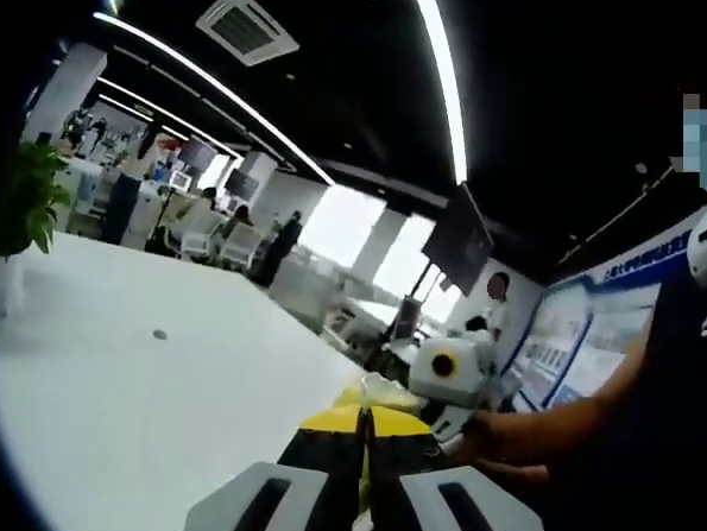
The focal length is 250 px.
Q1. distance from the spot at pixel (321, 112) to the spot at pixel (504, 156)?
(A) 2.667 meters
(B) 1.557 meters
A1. (A) 2.667 meters

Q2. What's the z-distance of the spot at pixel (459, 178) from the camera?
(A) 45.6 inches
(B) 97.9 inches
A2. (B) 97.9 inches

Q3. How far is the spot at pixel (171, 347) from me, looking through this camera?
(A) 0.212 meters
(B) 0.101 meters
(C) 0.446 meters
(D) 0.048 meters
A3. (C) 0.446 meters

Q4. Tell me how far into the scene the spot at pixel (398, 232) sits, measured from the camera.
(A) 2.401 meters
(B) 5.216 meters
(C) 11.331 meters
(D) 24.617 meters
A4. (B) 5.216 meters

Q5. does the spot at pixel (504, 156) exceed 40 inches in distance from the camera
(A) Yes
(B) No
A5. (A) Yes

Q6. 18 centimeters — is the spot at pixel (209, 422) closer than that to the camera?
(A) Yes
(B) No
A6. (B) No

